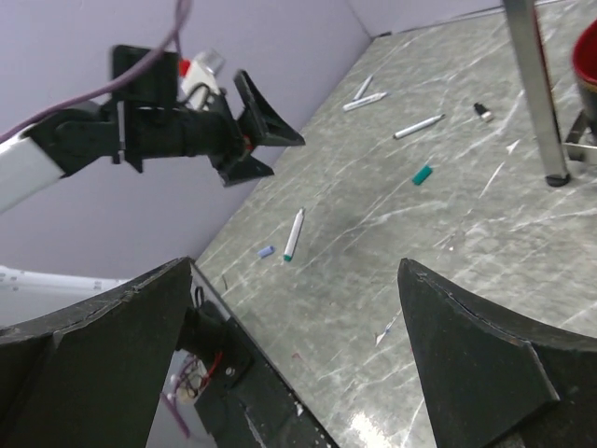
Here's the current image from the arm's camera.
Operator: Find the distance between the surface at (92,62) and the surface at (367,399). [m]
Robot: About 0.71 m.
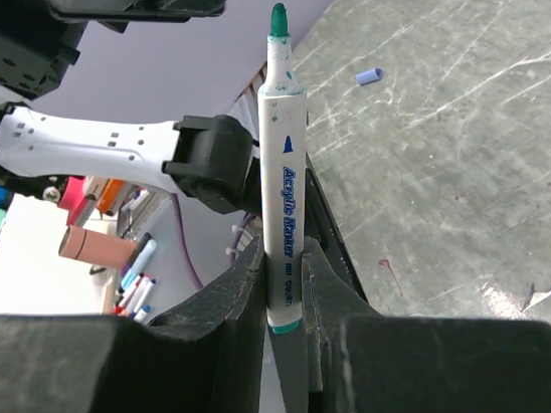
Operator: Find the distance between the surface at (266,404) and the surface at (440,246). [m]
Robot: About 0.23 m.
